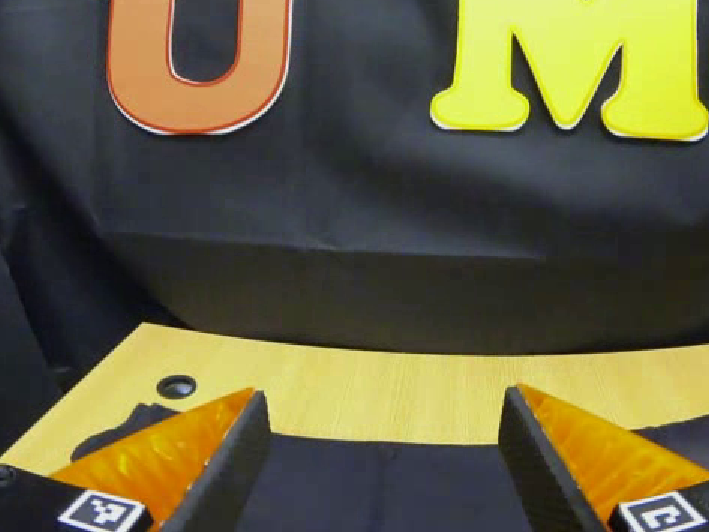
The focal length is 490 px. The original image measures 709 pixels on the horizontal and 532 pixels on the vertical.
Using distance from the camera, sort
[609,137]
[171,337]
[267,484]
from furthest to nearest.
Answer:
[171,337], [609,137], [267,484]

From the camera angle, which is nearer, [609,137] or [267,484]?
[267,484]

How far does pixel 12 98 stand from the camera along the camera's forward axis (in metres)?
0.557

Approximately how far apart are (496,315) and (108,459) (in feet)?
1.856

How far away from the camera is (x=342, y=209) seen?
57.2cm

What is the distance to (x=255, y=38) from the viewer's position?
51.2 centimetres

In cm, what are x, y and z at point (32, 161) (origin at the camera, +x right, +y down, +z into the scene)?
(-51.0, -16.3, 61.2)

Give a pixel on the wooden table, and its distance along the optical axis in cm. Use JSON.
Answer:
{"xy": [402, 391], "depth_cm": 57.6}

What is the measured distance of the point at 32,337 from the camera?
711 millimetres

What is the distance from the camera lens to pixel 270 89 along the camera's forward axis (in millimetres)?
534

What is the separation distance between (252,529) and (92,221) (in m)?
0.530

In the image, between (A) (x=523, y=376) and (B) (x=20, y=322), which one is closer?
(A) (x=523, y=376)

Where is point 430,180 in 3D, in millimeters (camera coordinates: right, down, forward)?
(88, -111, 538)

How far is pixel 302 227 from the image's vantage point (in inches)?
23.15

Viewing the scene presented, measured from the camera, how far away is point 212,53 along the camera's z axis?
0.530 meters

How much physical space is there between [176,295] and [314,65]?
0.421m

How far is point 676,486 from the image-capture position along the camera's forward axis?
7.9 centimetres

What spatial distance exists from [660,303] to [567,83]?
364 mm
